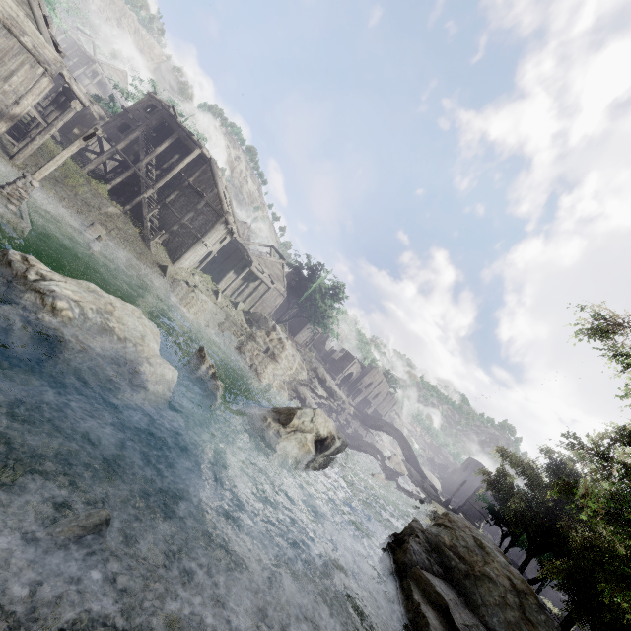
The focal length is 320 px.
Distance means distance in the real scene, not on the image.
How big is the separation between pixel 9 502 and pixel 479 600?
54.2 ft

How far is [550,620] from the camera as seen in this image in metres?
11.9

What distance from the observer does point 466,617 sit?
37.7 ft

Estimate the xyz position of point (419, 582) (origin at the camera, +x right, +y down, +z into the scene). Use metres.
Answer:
(3.99, 10.24, 12.11)

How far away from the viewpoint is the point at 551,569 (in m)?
14.1

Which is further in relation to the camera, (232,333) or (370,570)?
(232,333)

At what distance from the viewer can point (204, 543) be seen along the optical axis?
7.56 m

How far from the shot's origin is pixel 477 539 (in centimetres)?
1554

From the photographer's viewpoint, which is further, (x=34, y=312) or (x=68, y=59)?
(x=68, y=59)

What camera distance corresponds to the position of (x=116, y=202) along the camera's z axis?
27.1 m

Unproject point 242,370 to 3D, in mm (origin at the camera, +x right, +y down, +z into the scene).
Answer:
(-6119, 4558, 26281)

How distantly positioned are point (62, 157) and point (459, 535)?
25712 millimetres

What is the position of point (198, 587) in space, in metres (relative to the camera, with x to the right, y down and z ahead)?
(-2.31, 5.37, 6.23)

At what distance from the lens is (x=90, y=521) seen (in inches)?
204

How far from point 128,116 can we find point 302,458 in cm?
3117

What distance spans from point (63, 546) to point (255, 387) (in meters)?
21.0

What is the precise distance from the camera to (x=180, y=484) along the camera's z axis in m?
9.14

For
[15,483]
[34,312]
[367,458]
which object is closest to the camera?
[15,483]

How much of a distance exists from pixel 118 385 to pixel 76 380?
4.35 feet

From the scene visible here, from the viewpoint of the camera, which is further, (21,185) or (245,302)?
(245,302)

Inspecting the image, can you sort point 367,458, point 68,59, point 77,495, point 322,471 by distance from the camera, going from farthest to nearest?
point 68,59, point 367,458, point 322,471, point 77,495

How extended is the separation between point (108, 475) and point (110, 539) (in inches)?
71.3

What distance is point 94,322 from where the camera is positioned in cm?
1020
